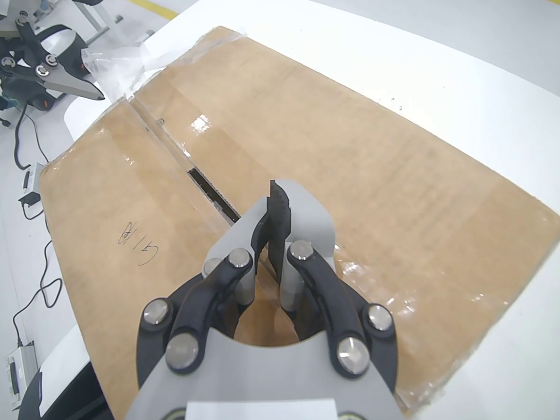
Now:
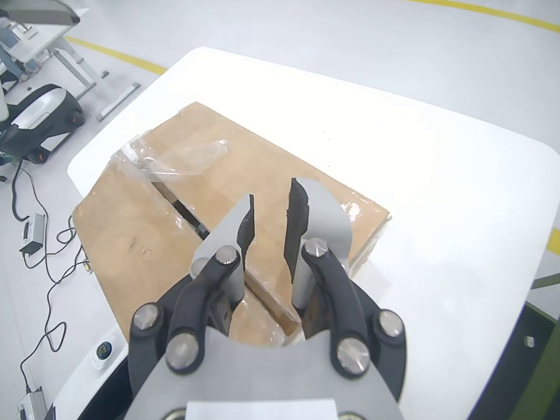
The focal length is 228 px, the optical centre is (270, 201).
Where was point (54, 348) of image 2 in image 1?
[49, 304]
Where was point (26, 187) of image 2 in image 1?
[29, 134]
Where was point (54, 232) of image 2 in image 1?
hidden
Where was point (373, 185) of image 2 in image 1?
hidden
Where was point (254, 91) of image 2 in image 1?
[297, 39]
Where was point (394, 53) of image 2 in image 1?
[446, 27]
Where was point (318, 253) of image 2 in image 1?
moved
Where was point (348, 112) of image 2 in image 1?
[426, 77]
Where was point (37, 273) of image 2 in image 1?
[36, 225]
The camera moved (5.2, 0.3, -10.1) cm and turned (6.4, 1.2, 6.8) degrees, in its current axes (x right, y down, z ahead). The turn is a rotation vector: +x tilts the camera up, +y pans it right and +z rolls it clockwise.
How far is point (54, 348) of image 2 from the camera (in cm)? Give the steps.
Same point in image 1: (49, 304)
Lens distortion: too large to triangulate
Estimated depth: about 105.6 cm
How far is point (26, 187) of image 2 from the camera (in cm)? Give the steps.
Same point in image 1: (29, 134)
Lens distortion: too large to triangulate
Estimated depth: about 176.9 cm
